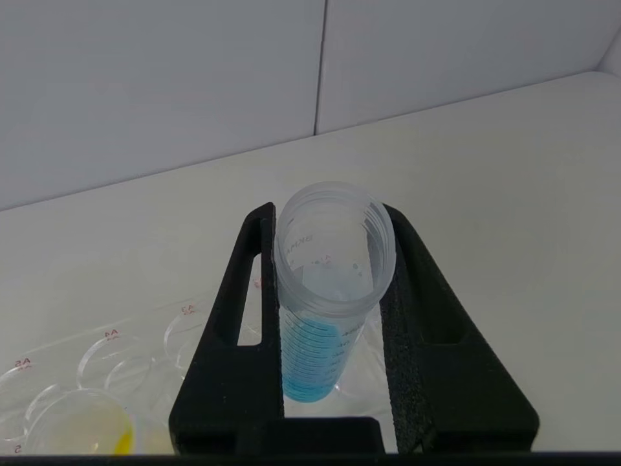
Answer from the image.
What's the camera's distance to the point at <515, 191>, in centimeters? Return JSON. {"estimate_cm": 38.9}
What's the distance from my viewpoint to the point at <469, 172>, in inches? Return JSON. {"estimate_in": 15.9}
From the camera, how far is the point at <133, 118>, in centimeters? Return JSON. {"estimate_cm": 32.3}
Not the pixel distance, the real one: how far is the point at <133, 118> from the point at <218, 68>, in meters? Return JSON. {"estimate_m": 0.078}
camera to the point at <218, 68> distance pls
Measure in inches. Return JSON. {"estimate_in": 12.8}
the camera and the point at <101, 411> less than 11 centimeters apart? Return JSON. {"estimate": false}
